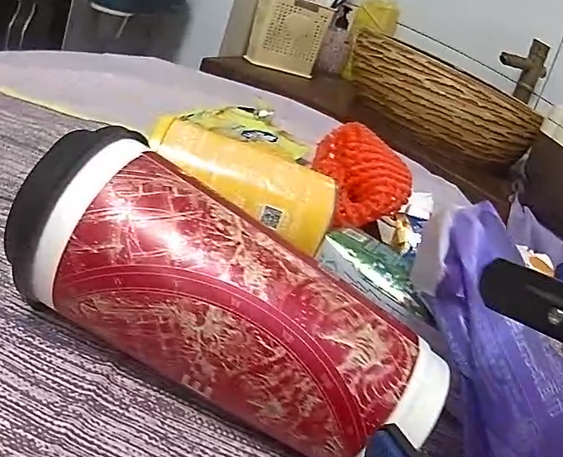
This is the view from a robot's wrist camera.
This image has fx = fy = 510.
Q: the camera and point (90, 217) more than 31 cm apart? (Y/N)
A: N
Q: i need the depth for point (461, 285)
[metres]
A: 0.214 m
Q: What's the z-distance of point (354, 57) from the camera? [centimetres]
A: 90.3 cm
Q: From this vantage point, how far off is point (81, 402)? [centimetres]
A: 18.1 cm
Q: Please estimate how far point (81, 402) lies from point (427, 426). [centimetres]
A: 13.6 cm
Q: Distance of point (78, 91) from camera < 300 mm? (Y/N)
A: N
